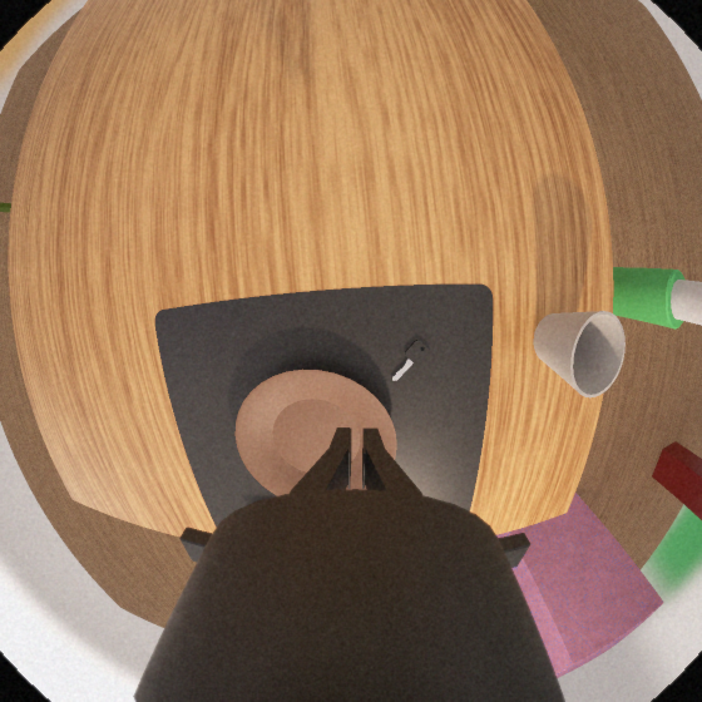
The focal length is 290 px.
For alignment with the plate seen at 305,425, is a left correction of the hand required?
Yes.
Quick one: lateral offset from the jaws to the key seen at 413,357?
Right 5.2 centimetres.
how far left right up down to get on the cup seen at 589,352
Right 24.2 centimetres / up 1.7 centimetres.
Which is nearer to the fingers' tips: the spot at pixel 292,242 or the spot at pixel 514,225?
The spot at pixel 292,242.
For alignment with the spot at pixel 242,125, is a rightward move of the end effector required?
No.
